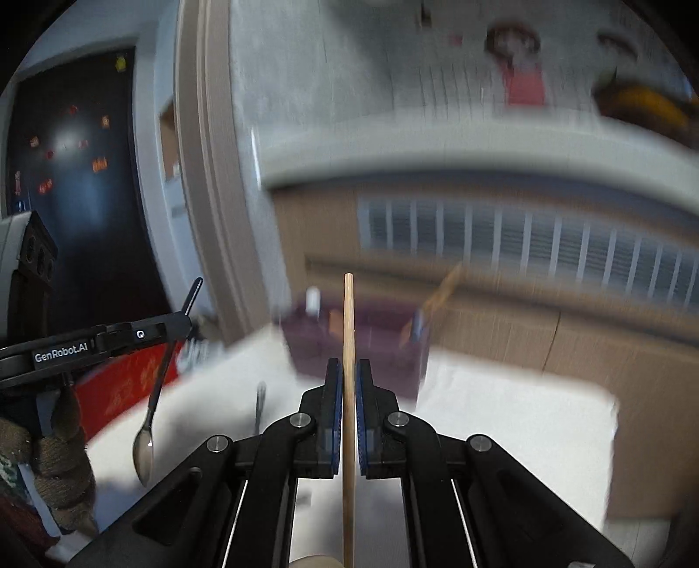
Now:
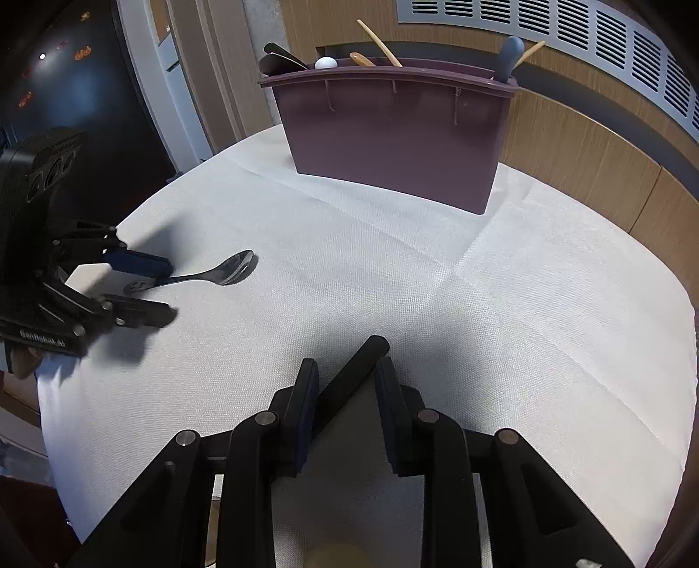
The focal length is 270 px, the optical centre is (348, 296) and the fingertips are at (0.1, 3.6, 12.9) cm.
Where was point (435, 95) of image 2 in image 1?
[379, 346]
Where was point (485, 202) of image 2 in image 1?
[416, 402]
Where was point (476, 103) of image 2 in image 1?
[402, 352]
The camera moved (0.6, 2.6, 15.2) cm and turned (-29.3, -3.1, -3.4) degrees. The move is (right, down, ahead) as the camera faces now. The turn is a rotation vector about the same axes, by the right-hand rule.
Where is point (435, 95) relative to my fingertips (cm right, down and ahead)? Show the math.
Same point in image 1: (379, 346)
Lens distortion: too large to triangulate
Depth ≈ 12.4 cm
Right of the camera ≈ 5.2 cm
Down from the camera ≈ -12.1 cm
Offset = (right, down, depth) - fingertips = (5.2, -12.1, 12.4) - (0.1, 3.6, 12.9) = (5.1, -15.7, -0.5) cm
Would closing now pinch that exact spot? no
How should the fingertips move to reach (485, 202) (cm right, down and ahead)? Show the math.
Same point in image 1: (416, 402)
Lens distortion: too large to triangulate
Depth ≈ 17.5 cm
Right of the camera ≈ 10.2 cm
Down from the camera ≈ -7.0 cm
Offset = (right, down, depth) - fingertips = (10.2, -7.0, 17.5) - (0.1, 3.6, 12.9) = (10.1, -10.6, 4.6) cm
Would closing now pinch that exact spot? no
